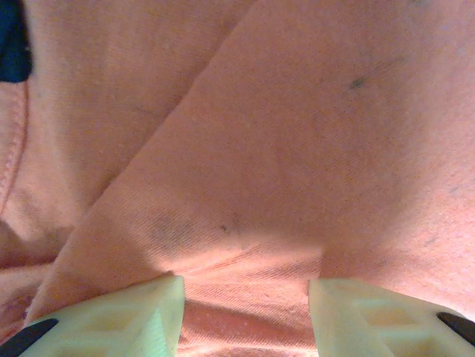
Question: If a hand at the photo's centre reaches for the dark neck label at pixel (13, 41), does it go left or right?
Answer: left

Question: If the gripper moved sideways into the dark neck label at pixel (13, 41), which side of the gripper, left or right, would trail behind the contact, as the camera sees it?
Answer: right

